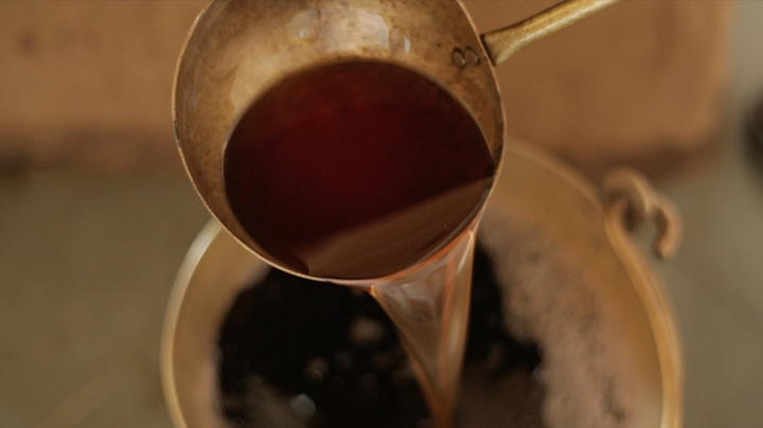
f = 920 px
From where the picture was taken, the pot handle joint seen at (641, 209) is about 16.2 inches away.
